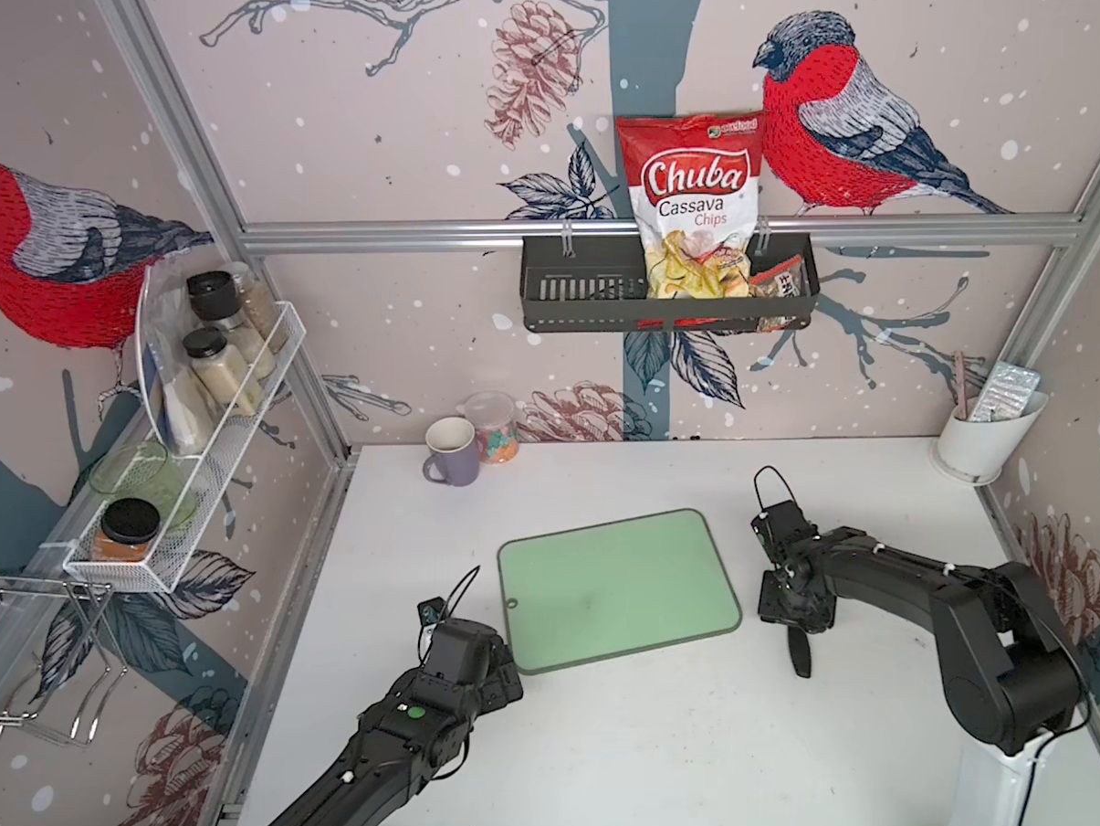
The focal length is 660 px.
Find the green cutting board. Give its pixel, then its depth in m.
(613, 589), 1.019 m
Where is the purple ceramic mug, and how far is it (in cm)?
(452, 440), 113.6 cm
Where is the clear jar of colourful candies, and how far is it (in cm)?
(492, 418), 115.1 cm
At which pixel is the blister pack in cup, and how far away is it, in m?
(1008, 387), 1.074 m
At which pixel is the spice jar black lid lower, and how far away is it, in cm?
(214, 360), 76.5 cm
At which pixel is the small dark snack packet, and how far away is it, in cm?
(788, 280), 87.0 cm
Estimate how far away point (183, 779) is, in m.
0.85
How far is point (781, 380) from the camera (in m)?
1.20
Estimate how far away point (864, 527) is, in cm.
110.6
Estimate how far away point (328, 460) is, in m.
1.26
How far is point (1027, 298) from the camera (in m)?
1.05
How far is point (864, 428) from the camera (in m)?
1.26
